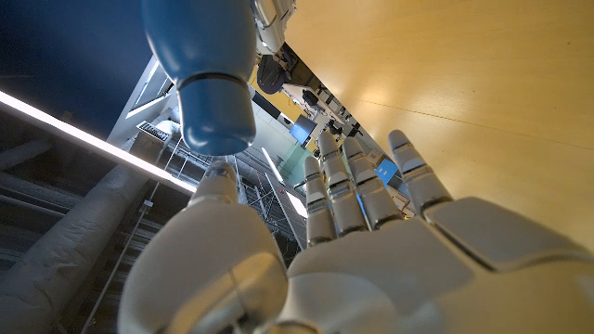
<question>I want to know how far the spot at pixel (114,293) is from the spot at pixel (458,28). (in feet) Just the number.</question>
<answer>10.7</answer>
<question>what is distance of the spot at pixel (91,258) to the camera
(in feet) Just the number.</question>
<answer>5.7</answer>
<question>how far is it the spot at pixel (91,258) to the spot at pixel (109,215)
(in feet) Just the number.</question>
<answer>1.6</answer>
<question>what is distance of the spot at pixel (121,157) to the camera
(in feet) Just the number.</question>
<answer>8.3</answer>
